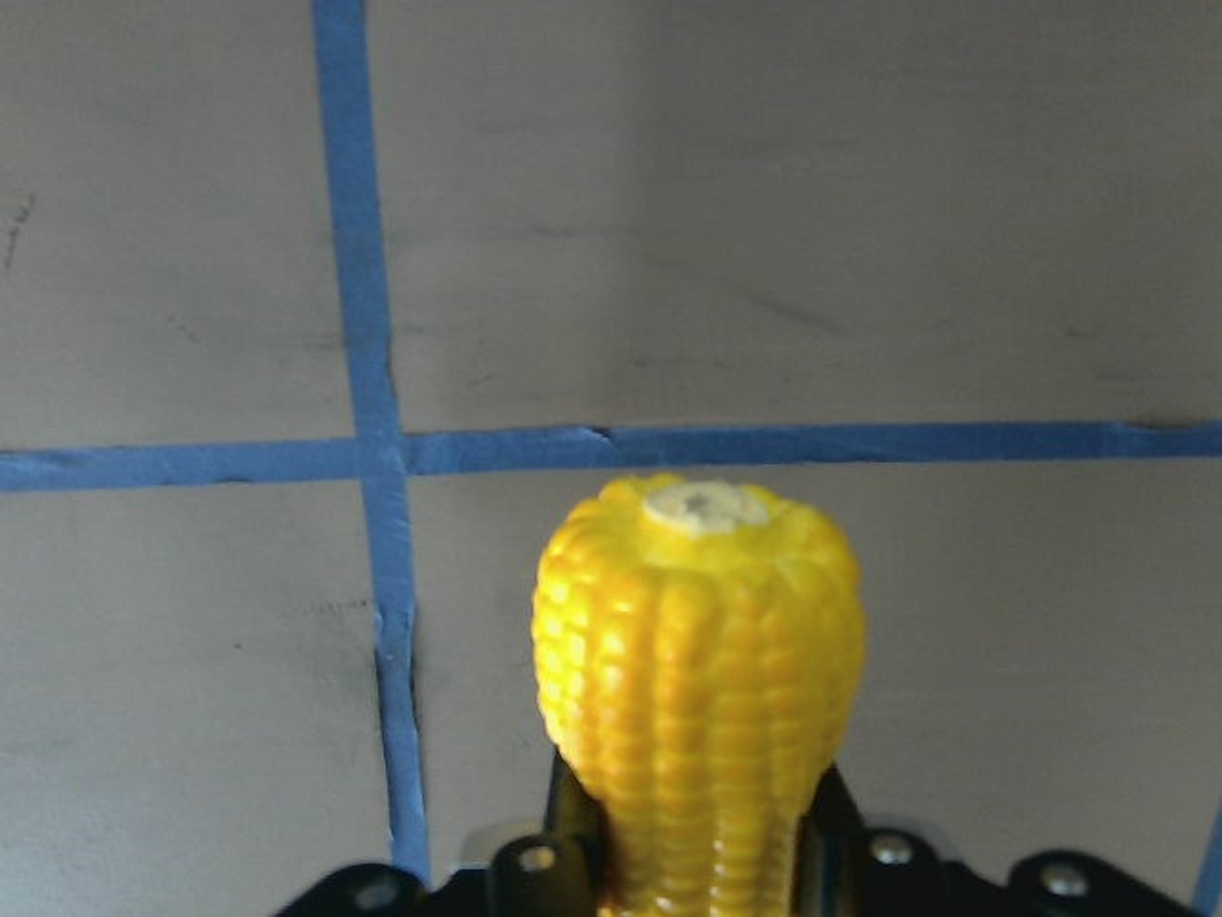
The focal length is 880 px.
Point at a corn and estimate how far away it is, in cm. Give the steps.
Position in the image: (697, 629)
Endpoints: (539, 695), (850, 695)
Apparent span = 850 − 539 = 311 px
Physical span ≈ 4.3 cm
Distance from the camera = focal length × physical span ÷ apparent span = 880 × 4.3 ÷ 311 = 12.2 cm
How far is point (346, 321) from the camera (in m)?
0.19
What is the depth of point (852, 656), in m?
0.12
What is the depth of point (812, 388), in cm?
20.6
